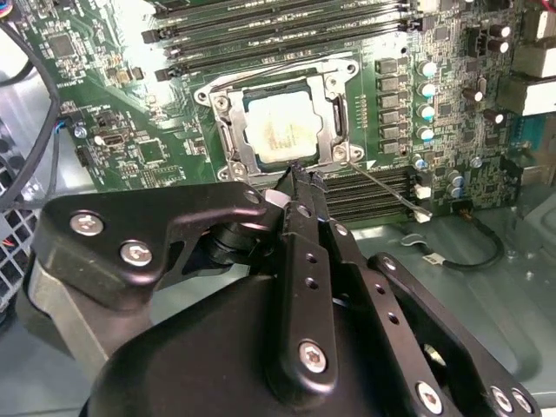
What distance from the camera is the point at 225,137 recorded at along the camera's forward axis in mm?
225

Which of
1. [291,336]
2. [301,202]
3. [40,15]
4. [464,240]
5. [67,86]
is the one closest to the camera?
[291,336]

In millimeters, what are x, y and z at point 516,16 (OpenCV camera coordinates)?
(136, -107, 193)

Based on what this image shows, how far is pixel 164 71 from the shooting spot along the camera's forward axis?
0.689 feet

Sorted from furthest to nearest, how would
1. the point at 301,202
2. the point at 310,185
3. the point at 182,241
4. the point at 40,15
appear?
the point at 40,15 > the point at 310,185 > the point at 301,202 > the point at 182,241

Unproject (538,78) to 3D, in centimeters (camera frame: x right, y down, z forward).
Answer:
(14.5, -7.1, 18.8)

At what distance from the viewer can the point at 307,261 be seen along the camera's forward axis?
0.295ft

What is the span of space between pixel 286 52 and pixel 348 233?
0.128 meters

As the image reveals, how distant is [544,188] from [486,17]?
0.113 meters

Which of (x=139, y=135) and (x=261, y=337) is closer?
(x=261, y=337)

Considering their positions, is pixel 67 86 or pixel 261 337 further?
pixel 67 86

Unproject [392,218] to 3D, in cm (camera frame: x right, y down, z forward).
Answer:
(8.8, 0.9, 26.2)

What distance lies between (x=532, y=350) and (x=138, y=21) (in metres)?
0.271

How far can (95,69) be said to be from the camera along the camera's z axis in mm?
210

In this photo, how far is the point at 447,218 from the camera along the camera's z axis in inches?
10.26

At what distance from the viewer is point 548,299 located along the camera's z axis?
0.183 meters

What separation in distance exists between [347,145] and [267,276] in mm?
161

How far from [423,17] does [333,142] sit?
0.085 metres

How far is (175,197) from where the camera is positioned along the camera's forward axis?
9.2 centimetres

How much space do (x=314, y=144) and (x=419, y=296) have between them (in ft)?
0.461

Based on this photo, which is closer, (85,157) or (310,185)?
(310,185)

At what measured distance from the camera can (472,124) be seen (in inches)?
8.88

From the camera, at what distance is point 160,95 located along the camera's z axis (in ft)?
0.715
